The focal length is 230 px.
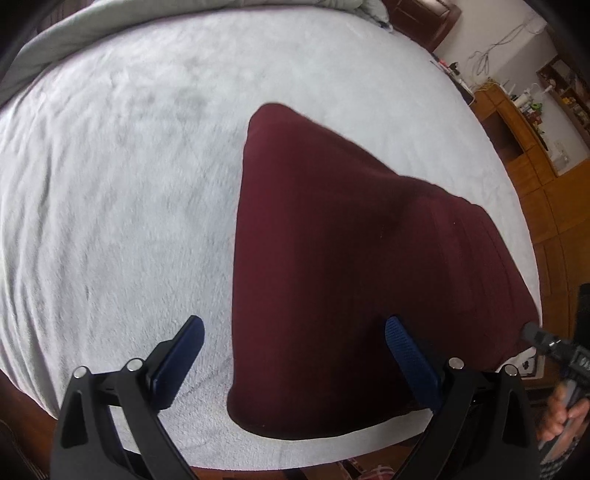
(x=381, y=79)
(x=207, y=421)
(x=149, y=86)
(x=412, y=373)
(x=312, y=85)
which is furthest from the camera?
(x=381, y=79)

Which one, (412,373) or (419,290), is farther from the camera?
(419,290)

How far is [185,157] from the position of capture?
0.165m

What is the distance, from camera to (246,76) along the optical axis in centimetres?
22.5

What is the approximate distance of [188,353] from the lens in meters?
0.088

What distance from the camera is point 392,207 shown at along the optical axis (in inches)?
6.05

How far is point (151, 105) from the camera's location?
16.8cm

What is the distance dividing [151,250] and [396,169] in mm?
263

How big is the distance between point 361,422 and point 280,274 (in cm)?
10.0

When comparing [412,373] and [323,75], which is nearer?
[412,373]

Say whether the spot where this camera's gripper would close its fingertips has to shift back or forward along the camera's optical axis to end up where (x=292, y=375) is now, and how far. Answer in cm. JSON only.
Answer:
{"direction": "back", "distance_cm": 3.1}

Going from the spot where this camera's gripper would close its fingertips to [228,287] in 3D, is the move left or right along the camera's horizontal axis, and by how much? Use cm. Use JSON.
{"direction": "left", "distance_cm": 4.5}

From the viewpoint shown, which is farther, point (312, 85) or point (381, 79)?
point (381, 79)

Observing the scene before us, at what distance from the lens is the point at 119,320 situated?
0.112 m

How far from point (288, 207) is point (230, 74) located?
23.5 cm

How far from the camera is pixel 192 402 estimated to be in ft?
0.354

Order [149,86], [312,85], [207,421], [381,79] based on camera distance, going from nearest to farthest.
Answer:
[207,421]
[149,86]
[312,85]
[381,79]

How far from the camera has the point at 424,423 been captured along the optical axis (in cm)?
14.5

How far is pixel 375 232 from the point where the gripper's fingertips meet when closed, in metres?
0.071

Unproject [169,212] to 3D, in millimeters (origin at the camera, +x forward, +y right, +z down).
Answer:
(148, -94, -28)

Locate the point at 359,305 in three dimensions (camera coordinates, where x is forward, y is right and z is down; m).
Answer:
(0.121, 0.036, 0.031)

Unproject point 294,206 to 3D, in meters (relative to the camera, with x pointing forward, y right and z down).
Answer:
(0.129, -0.001, -0.025)

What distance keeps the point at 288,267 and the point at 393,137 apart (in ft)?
0.870

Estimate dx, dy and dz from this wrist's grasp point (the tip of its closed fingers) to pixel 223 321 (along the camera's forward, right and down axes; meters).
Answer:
(0.007, -0.047, 0.012)

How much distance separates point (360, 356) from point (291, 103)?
0.263 metres

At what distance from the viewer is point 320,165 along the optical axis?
0.483 feet

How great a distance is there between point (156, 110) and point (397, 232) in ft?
0.829
